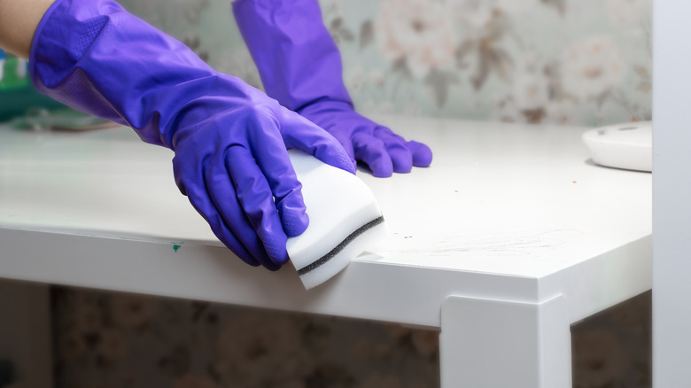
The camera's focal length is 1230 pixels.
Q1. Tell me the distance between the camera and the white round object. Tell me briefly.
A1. Estimated at 1.37 meters.

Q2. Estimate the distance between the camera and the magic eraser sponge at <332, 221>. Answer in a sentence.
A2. I'd estimate 1.05 meters.

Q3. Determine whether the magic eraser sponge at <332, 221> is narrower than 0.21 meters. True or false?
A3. true

